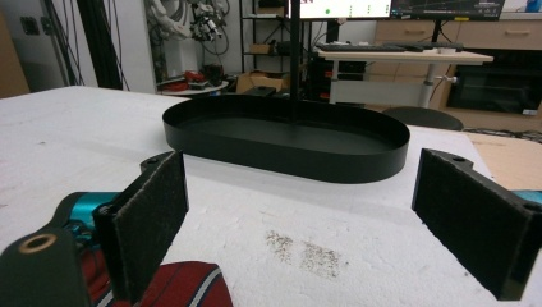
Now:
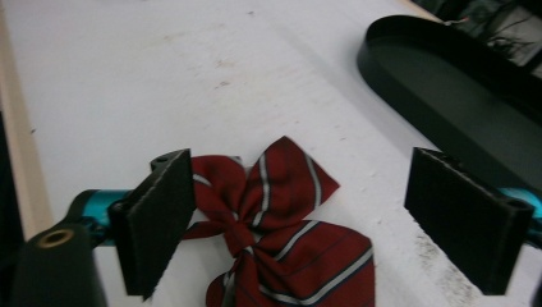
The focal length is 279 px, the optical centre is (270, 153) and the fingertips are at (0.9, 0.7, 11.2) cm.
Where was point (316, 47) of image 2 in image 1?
[123, 145]
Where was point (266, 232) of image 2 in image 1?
out of view
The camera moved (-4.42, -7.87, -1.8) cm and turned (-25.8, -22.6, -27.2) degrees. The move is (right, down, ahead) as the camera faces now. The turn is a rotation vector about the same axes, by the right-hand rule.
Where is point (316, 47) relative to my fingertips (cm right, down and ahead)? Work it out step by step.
Match in image 1: (123, 145)
Lens distortion: small
Corrected for the turn = (123, 145) rotated by (25.8, 22.6, 27.2) degrees = (281, -27)
Shift in y = -27 - 47 = -74 px
Pixels from centre = -27 - 153 = -180 px
Depth = (focal length * move down - pixels from centre * move ahead) / shift = (279 * (-7.87) - (-180) * (-1.8)) / (-74) = (-2195.73 - 324) / (-74) = -2519.73 / (-74) = 34.1 cm
Right of the camera = (x - centre x) * depth / focal length = (316 - 270) * 34.1 / 279 = 5.6 cm
Down from the camera = (y - centre y) * depth / focal length = (47 - 153) * 34.1 / 279 = -13.0 cm
Offset = (right, down, depth) - fingertips = (5.6, -13.0, 34.1) - (0.9, 0.7, 11.2) = (4.7, -13.7, 22.9) cm
Between the fingers? no
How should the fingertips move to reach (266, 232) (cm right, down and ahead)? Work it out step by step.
Match in image 1: out of view, so can't triangulate
Estimated depth ≈ 18.7 cm
Right of the camera = (x - centre x) * depth / focal length = (266 - 270) * 18.7 / 279 = -0.3 cm
Down from the camera = (y - centre y) * depth / focal length = (232 - 153) * 18.7 / 279 = 5.3 cm
Offset = (right, down, depth) - fingertips = (-0.3, 5.3, 18.7) - (0.9, 0.7, 11.2) = (-1.2, 4.6, 7.5) cm
Between the fingers? no
